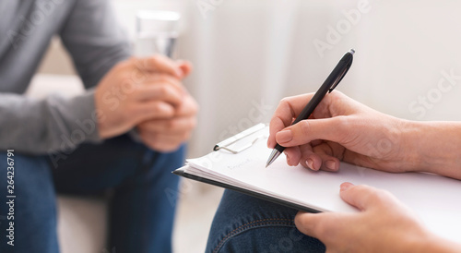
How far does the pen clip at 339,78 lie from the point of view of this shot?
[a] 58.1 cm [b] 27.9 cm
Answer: a
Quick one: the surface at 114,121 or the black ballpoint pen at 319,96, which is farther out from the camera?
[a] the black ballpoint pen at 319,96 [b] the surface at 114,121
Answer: b
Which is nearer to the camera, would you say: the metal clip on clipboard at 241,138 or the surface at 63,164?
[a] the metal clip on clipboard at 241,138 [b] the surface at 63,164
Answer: a
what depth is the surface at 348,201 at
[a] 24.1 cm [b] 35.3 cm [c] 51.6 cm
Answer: c
